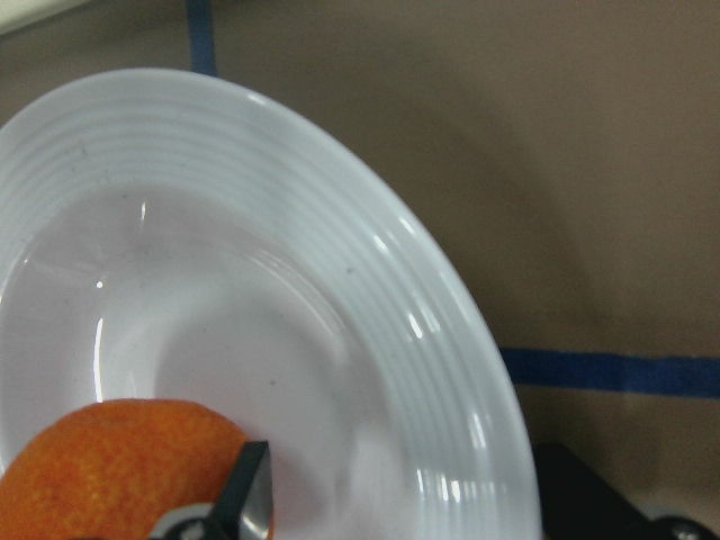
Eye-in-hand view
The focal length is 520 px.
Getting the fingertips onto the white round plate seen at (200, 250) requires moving 0.060 m left, 0.064 m up and 0.002 m forward.
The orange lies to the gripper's left.
